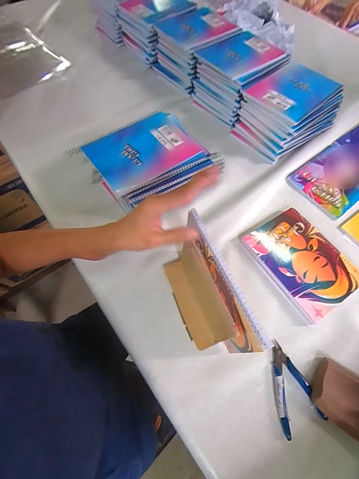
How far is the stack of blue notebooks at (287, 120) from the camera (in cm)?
56.9
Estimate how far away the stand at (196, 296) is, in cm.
36.6
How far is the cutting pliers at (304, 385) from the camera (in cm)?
35.4
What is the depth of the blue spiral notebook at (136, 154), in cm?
44.8
